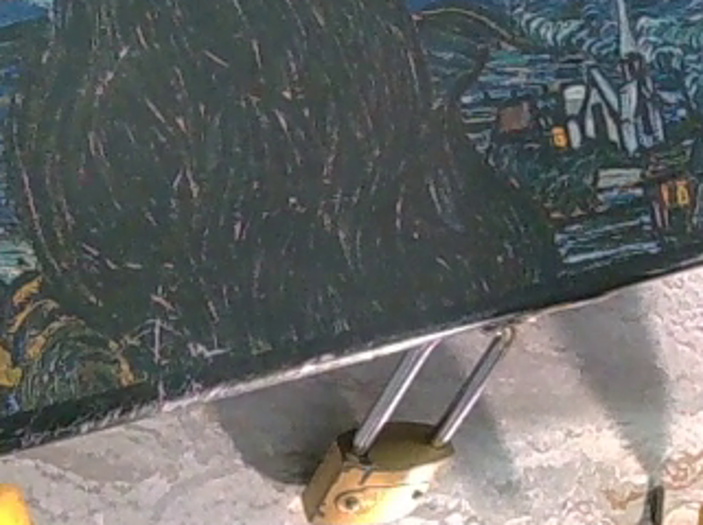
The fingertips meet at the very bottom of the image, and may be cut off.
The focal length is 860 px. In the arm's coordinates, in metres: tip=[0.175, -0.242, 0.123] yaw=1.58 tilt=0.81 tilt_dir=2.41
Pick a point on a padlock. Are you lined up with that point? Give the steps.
Padlock: pixel (379, 473)
Spot straight below the gripper: (254, 479)
Offset right in the image ≈ 0.065 m
Offset up in the image ≈ -0.017 m
Image right, in the arm's axes = (cos(yaw), sin(yaw)) = (cos(1.58), sin(1.58)) = (-0.009, 1.000)
Image up, in the arm's axes = (-sin(yaw), cos(yaw)) = (-1.000, -0.009)
Move = offset right × image right + offset up × image up = 0.065 × (-0.009, 1.000) + (-0.017) × (-1.000, -0.009) = (0.016, 0.065) m
New position = tip + move = (0.175, -0.242) + (0.016, 0.065) = (0.191, -0.177) m
Length of the move = √(0.016² + 0.065²) = 0.067 m
Lined up (within 0.02 m)? 0.067 ≥ 0.02, so no
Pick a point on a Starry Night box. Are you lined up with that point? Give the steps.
Starry Night box: pixel (316, 7)
Spot straight below the gripper: (254, 479)
Offset right in the image ≈ 0.007 m
Offset up in the image ≈ 0.065 m
Image right, in the arm's axes = (cos(yaw), sin(yaw)) = (cos(1.58), sin(1.58)) = (-0.009, 1.000)
Image up, in the arm's axes = (-sin(yaw), cos(yaw)) = (-1.000, -0.009)
Move = offset right × image right + offset up × image up = 0.007 × (-0.009, 1.000) + 0.065 × (-1.000, -0.009) = (-0.065, 0.006) m
New position = tip + move = (0.175, -0.242) + (-0.065, 0.006) = (0.110, -0.236) m
Length of the move = √((-0.065)² + 0.006²) = 0.065 m
Lined up (within 0.02 m)? 0.065 ≥ 0.02, so no
